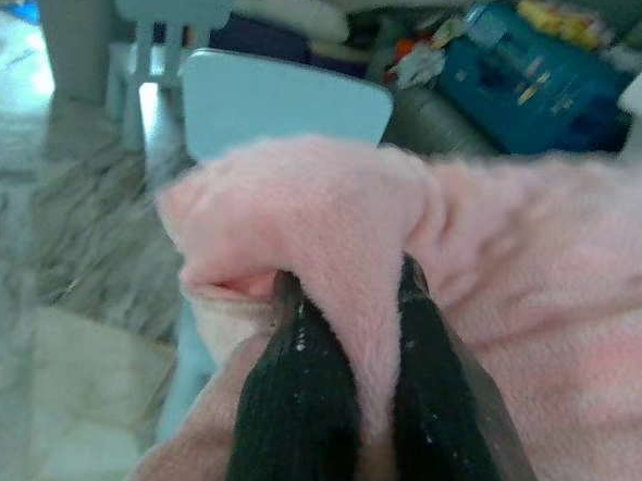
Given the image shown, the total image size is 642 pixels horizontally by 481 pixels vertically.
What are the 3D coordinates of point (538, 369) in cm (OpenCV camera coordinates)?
(4.2, 2.5, 8.4)

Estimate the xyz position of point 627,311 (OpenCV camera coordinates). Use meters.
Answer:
(0.063, 0.015, 0.090)

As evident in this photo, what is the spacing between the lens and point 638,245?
0.104 m

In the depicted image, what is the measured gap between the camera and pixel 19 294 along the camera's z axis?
1.031m

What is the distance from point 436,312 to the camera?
0.066 metres

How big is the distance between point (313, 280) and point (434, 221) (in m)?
0.054

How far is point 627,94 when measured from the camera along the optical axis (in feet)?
3.284

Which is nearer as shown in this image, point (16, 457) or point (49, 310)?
point (16, 457)

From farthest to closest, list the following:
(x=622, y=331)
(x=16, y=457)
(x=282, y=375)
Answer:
1. (x=16, y=457)
2. (x=622, y=331)
3. (x=282, y=375)

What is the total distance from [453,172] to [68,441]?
0.966 metres

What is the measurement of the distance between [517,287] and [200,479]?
0.076 metres

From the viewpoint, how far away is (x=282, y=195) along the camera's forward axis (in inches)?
3.15

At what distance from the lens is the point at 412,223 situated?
0.105 metres

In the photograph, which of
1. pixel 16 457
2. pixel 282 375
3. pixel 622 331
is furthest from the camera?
pixel 16 457

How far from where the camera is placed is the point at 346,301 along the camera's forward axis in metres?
0.065

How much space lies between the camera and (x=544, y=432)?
76mm

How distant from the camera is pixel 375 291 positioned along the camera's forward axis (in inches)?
2.57

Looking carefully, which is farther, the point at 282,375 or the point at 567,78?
the point at 567,78

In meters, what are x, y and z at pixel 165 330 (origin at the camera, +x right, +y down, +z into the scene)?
(-0.368, 0.214, 1.054)

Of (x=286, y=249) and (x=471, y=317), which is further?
(x=471, y=317)

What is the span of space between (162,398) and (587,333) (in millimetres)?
979

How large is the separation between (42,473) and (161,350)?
0.306 m

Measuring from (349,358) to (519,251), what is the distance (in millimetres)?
65
